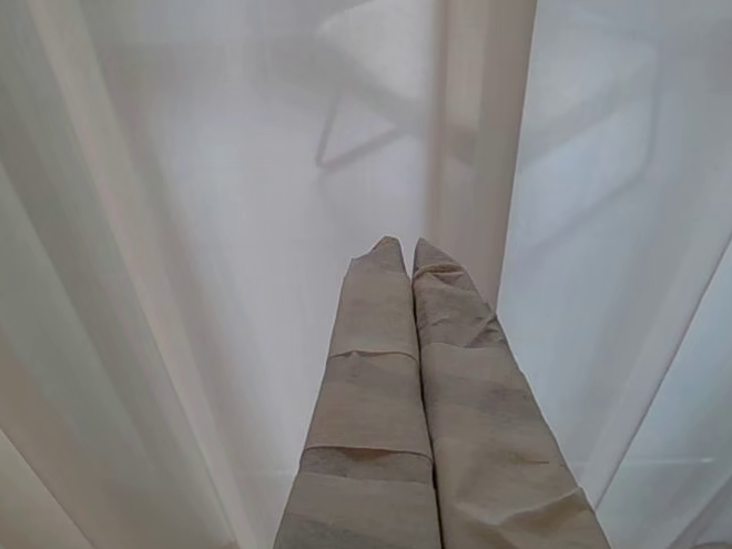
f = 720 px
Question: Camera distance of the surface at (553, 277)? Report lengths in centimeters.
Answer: The camera is 62.7 centimeters from the surface at (553, 277).

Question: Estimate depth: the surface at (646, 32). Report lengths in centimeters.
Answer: It's 47.9 centimeters away.

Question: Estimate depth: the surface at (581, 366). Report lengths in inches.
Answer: I'd estimate 27.7 inches.

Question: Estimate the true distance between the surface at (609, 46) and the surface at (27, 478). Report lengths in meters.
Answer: Around 0.736 meters, point to point.

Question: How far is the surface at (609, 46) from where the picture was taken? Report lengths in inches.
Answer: That's 19.1 inches.

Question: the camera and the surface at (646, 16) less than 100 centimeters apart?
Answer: yes

